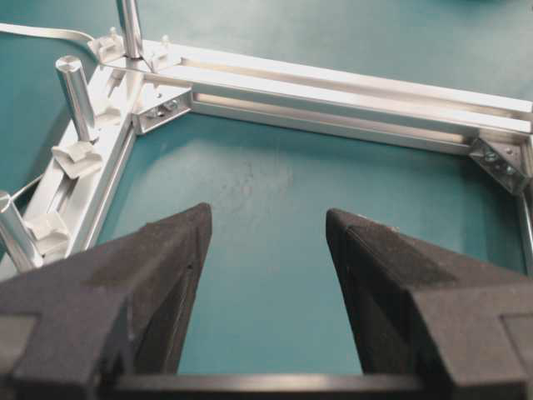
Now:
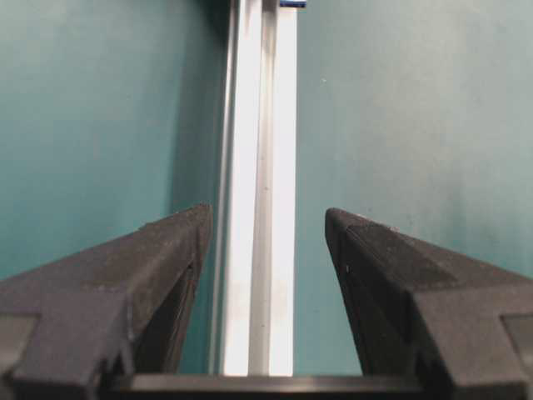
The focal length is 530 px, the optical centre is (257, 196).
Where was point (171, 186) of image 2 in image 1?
hidden
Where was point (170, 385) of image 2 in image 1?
on the gripper
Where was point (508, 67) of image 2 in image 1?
out of view
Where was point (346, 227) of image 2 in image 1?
on the gripper
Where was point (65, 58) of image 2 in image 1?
hidden
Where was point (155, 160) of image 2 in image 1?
hidden
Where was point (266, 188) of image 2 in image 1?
out of view
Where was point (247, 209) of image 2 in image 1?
out of view
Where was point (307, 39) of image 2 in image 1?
out of view
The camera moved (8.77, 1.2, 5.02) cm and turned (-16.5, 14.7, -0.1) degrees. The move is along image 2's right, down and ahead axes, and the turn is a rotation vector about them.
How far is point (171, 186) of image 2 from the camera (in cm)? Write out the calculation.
Match in image 1: hidden, so can't triangulate
Depth by eye ≈ 24.6 cm
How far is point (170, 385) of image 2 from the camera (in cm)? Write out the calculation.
Match in image 1: it moves with the camera, so can't triangulate
Depth by eye ≈ 6.8 cm
